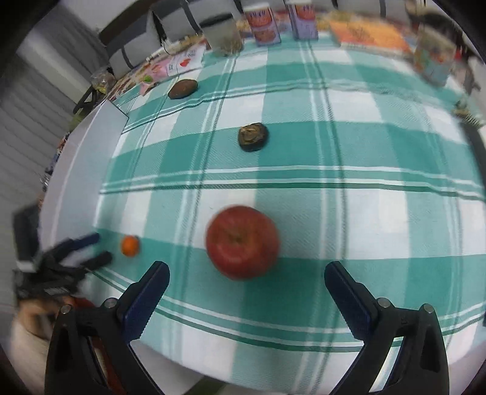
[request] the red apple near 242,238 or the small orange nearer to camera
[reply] The red apple
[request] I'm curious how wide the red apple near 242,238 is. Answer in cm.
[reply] 6.2cm
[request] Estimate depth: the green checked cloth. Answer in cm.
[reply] 17.8cm
